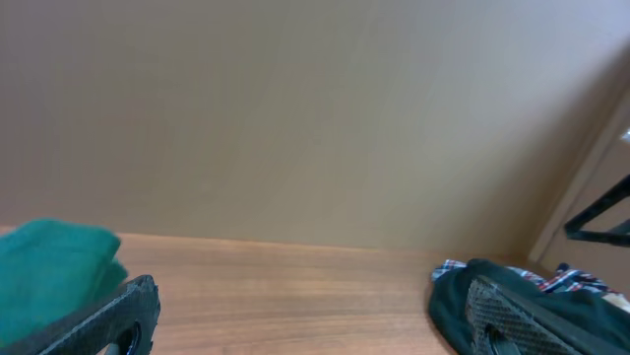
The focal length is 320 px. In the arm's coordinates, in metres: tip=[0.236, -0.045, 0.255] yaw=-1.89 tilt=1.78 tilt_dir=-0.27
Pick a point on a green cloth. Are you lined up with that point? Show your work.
Green cloth: pixel (62, 270)
Where the gripper would land if it went straight down: below the picture
Error right in the picture ≈ -0.244 m
Error up in the picture ≈ 0.236 m
Picture right, in the arm's axes = (cos(yaw), sin(yaw)) = (cos(-1.89), sin(-1.89)) = (-0.314, -0.949)
Picture up, in the arm's axes = (-sin(yaw), cos(yaw)) = (0.949, -0.314)
Move = error right × picture right + error up × picture up = -0.244 × (-0.314, -0.949) + 0.236 × (0.949, -0.314) = (0.301, 0.157) m
Target = tip + move = (0.236, -0.045) + (0.301, 0.157) = (0.537, 0.112) m
Distance to move = √(0.301² + 0.157²) = 0.339 m
Lined up (within 0.02 m)? 0.339 ≥ 0.02, so no
